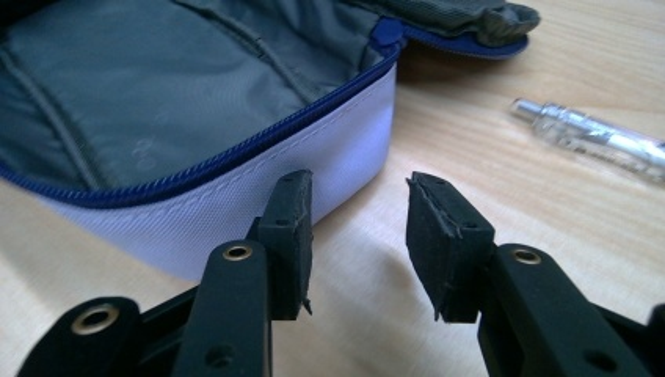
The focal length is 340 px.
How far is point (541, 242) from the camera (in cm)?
12.0
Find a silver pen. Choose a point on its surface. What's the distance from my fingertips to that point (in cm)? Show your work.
Where the fingertips would meet: pixel (358, 208), depth ~ 11.2 cm
Silver pen: pixel (563, 126), depth ~ 13.9 cm
Ahead = object depth - fingertip depth = 13.9 - 11.2 = 2.7 cm
Right of the fingertips ~ 8.7 cm
Down from the fingertips ~ -3.2 cm
Distance = sqrt(ahead**2 + right**2 + down**2) = sqrt(2.7**2 + 8.7**2 + (-3.2)**2) = 9.7 cm
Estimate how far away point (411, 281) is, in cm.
11.3
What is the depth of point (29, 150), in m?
0.125
